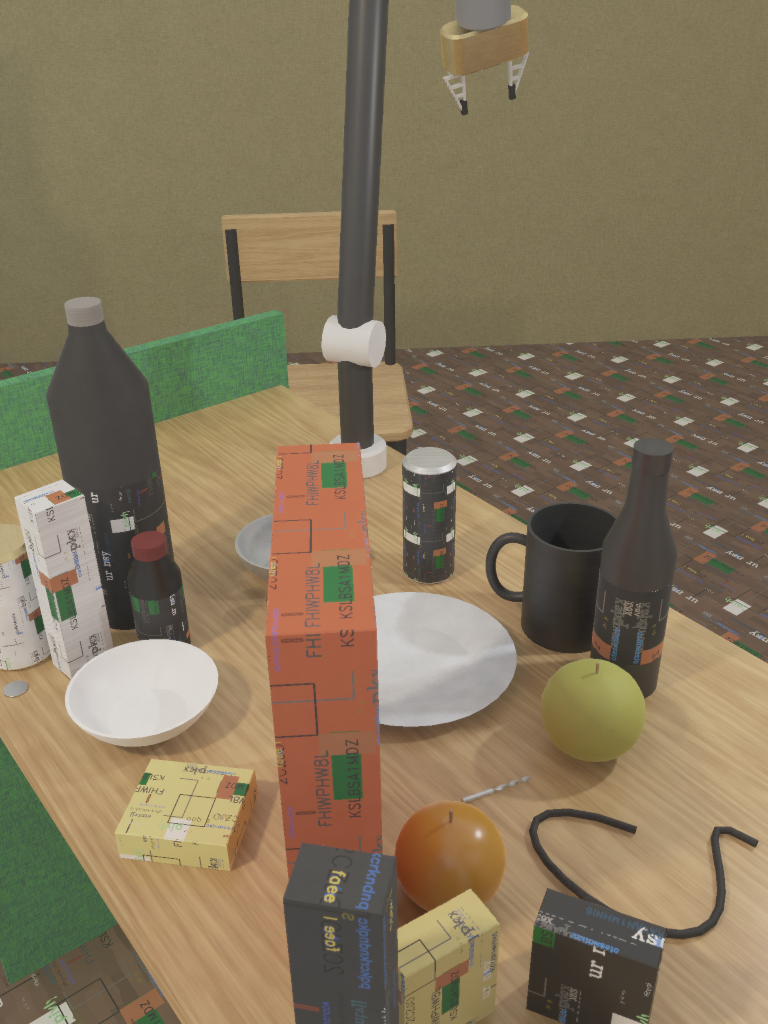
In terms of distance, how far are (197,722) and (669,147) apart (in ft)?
10.985

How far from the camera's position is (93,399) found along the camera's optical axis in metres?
0.853

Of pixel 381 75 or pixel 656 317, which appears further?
pixel 656 317

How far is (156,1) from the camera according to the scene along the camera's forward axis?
3.290m

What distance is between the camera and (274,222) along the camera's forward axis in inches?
95.48

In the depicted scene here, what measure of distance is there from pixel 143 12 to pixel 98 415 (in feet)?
9.678

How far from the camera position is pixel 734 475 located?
3.027m

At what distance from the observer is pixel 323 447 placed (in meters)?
0.677

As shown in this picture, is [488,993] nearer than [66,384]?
Yes

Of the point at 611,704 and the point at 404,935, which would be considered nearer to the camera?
the point at 404,935

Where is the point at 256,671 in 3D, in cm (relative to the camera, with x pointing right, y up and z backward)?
(-11.6, -14.5, -91.4)

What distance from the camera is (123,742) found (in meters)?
0.798

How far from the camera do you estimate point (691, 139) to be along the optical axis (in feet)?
11.832

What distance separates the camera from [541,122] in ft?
11.642

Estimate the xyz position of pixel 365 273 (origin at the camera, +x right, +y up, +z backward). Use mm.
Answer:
(-21, 264, -1119)

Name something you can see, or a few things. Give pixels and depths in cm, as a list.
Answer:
- box (449, 963): 57.4 cm

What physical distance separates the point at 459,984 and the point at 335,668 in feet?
0.726

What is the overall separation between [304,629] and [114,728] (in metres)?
0.409
